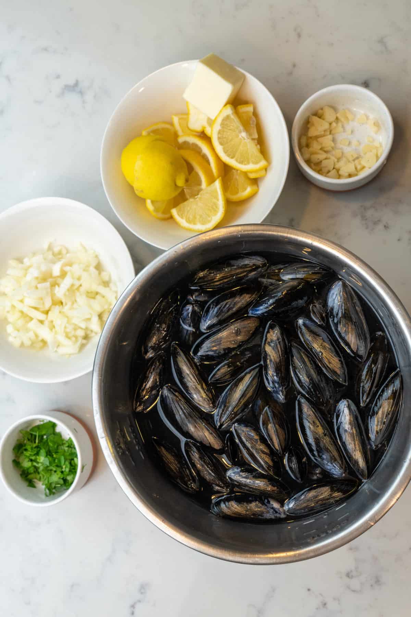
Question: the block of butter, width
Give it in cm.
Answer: 3.9 cm

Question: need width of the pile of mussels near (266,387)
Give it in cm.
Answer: 20.1 cm

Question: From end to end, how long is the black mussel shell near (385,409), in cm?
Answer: 5.9 cm

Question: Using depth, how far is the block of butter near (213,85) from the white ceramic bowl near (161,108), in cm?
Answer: 5.9 cm

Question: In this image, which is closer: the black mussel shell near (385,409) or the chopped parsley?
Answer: the black mussel shell

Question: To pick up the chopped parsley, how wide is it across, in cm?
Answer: 5.6 cm

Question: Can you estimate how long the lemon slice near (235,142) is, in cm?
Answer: 5.7 cm

